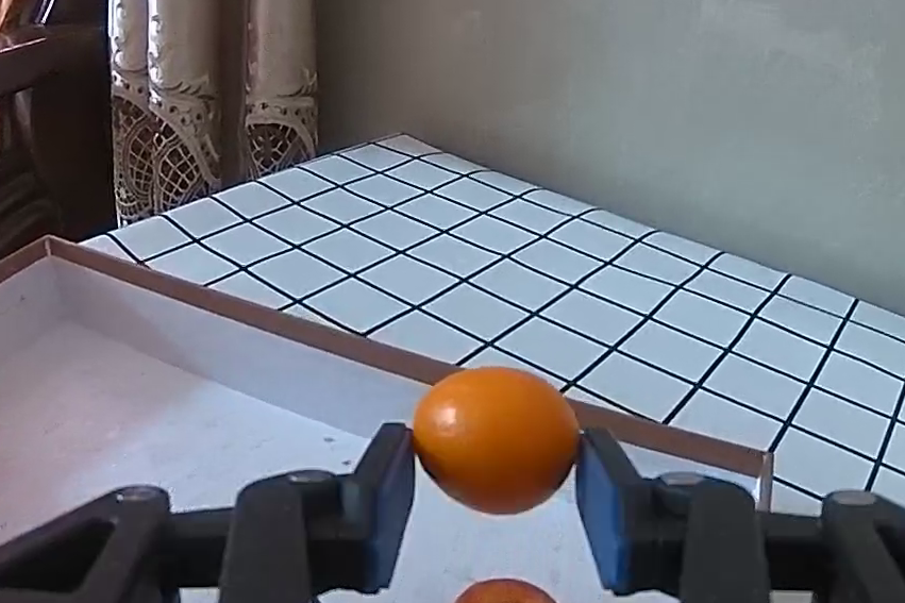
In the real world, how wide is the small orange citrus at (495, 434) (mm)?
approx. 29 millimetres
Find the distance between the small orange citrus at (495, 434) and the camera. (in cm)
approx. 13.5 centimetres
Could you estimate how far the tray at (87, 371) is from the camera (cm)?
approx. 32.3 centimetres
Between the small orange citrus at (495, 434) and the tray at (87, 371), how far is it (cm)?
approx. 26.5 centimetres
